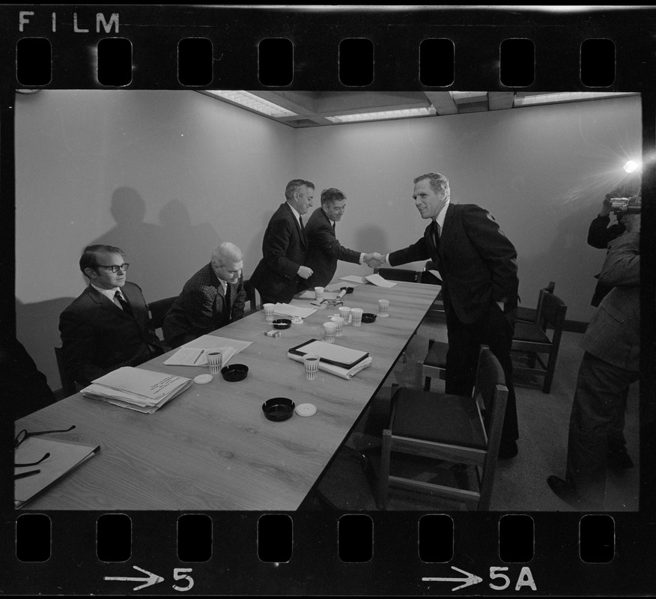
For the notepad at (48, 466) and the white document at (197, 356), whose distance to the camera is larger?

the white document

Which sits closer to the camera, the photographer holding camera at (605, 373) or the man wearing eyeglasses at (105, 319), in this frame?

the photographer holding camera

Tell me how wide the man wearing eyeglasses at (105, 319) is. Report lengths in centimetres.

46.1cm

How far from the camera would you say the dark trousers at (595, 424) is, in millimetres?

1790mm

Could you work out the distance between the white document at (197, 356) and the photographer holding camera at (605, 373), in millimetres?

1763mm

